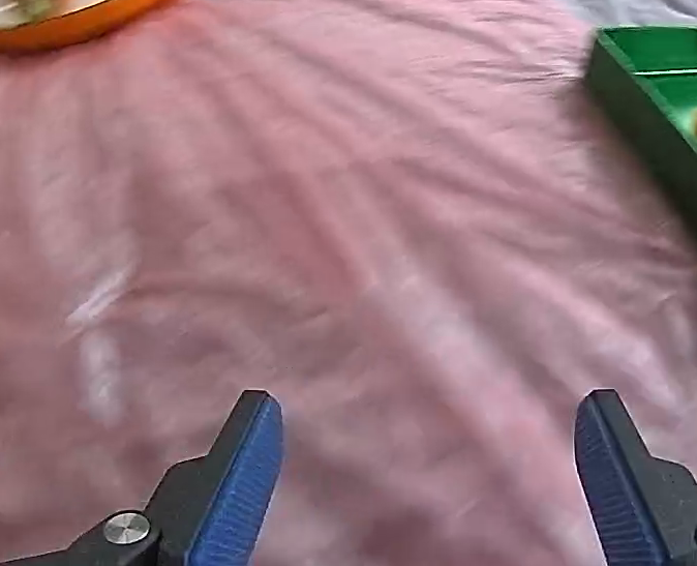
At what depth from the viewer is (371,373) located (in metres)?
0.20

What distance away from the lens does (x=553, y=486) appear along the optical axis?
0.577ft

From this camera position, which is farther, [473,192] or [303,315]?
[473,192]

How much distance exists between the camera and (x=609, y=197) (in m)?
0.25

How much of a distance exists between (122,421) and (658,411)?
176 mm

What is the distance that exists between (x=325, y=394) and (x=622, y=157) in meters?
0.18

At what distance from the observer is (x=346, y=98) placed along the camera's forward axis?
0.28 metres

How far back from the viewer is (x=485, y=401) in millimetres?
194

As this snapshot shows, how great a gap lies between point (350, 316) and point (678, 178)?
16.1 centimetres

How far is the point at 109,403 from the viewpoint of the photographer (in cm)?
20.0

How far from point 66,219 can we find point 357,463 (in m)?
0.15

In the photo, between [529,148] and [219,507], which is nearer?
[219,507]

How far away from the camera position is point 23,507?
17.7cm

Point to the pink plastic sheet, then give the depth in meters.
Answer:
(212, 215), 0.239 meters

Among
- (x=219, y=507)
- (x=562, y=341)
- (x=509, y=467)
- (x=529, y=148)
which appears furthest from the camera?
(x=529, y=148)

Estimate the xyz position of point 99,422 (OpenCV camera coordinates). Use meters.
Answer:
(-0.083, 0.046, 0.196)

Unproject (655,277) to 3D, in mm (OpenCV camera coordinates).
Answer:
(117, -1, 223)

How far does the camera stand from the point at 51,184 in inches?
9.89
